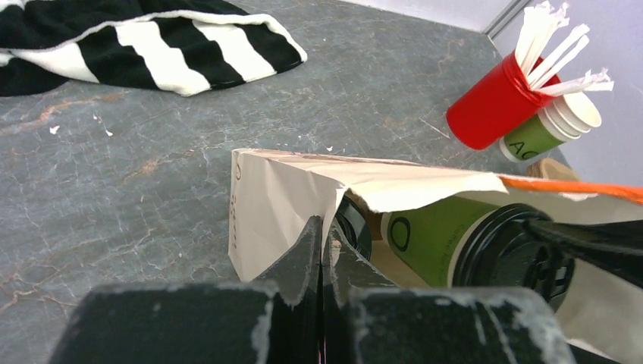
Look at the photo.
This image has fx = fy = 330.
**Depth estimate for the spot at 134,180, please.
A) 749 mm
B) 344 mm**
B) 344 mm

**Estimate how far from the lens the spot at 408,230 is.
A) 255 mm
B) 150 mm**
A) 255 mm

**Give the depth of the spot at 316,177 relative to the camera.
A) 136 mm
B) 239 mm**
A) 136 mm

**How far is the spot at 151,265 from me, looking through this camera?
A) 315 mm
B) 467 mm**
A) 315 mm

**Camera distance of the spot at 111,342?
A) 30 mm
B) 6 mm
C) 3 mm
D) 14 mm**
A) 30 mm

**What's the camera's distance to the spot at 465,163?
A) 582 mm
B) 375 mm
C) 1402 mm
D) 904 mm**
A) 582 mm

